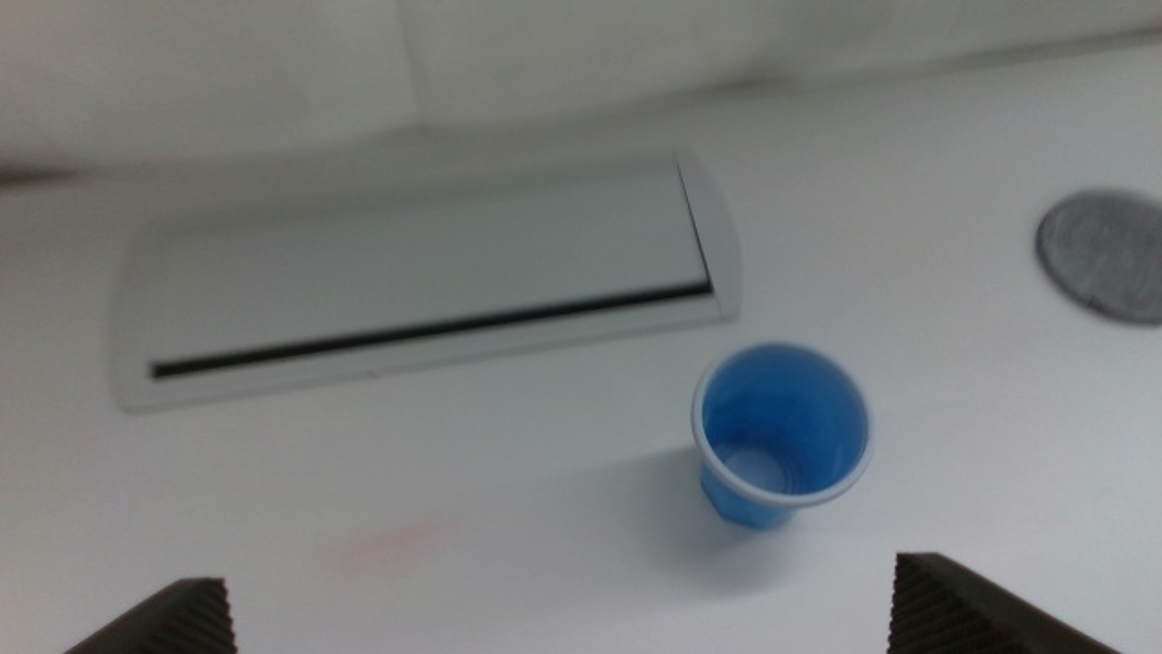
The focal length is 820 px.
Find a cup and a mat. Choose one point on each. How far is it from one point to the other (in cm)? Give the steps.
Cup: at (781, 436), depth ≈ 38.7 cm
Mat: at (1106, 257), depth ≈ 43.6 cm
Gap in the image plane ≈ 20.4 cm
Depth gap = 43.6 − 38.7 = 4.9 cm
Straight-line distance = √(gap in the image plane² + depth gap²) = √(20.4² + 4.9²) = 21.0 cm
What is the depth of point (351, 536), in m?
0.39
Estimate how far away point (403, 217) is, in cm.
48.5
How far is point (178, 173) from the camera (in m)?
0.50
